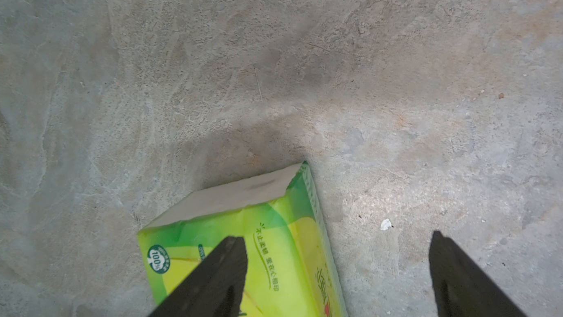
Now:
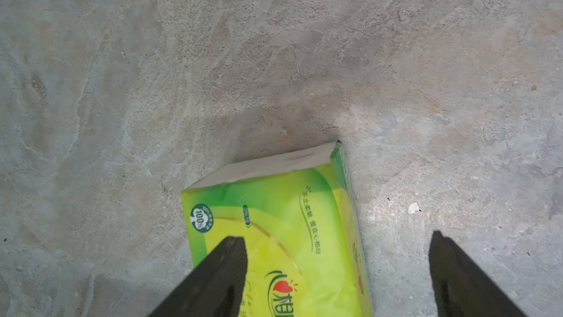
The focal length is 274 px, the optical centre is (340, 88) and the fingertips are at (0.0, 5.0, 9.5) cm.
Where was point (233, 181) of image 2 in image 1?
[189, 219]
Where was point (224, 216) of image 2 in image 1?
[180, 256]
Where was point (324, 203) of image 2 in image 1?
[280, 238]
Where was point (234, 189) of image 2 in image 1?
[189, 228]
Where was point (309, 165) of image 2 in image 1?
[263, 199]
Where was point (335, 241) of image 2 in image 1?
[294, 275]
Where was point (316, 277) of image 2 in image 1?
[276, 314]
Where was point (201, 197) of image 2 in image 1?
[156, 238]
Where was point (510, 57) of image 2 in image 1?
[475, 66]
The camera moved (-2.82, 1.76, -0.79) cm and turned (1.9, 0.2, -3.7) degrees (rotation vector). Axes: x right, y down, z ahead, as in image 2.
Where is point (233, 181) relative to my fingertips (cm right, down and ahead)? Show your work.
Same point in image 1: (189, 219)
Lens distortion: small
With the camera's turn undone = (189, 219) rotated by (-1.9, -0.2, 3.7) degrees = (177, 220)
Shift in x = 177 - 233 = -56 px
Pixels from centre = 177 - 340 = -163 px
Depth = (focal length * move right - pixels from centre * move ahead) / shift = (274 * (-2.82) - (-163) * (-0.79)) / (-56) = (-772.68 - 128.77) / (-56) = -901.45 / (-56) = 16.1 cm
Right of the camera ~ -6.2 cm
Down from the camera ~ 5.1 cm
From the fingertips = (right, down, depth) - fingertips = (-6.2, 5.1, 16.1) - (0.0, 5.0, 9.5) = (-6.2, 0.1, 6.6) cm
Would closing now pinch that exact spot? no
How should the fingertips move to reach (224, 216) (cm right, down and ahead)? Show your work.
Same point in image 1: (180, 256)
Lens distortion: small
With the camera's turn undone = (180, 256) rotated by (-1.9, -0.2, 3.7) degrees = (164, 258)
Shift in x = 164 - 224 = -60 px
Pixels from centre = 164 - 340 = -176 px
Depth = (focal length * move right - pixels from centre * move ahead) / shift = (274 * (-2.82) - (-176) * (-0.79)) / (-60) = (-772.68 - 139.04) / (-60) = -911.72 / (-60) = 15.2 cm
Right of the camera ~ -6.4 cm
Down from the camera ~ 6.6 cm
From the fingertips = (right, down, depth) - fingertips = (-6.4, 6.6, 15.2) - (0.0, 5.0, 9.5) = (-6.4, 1.6, 5.7) cm
Would closing now pinch that exact spot? no
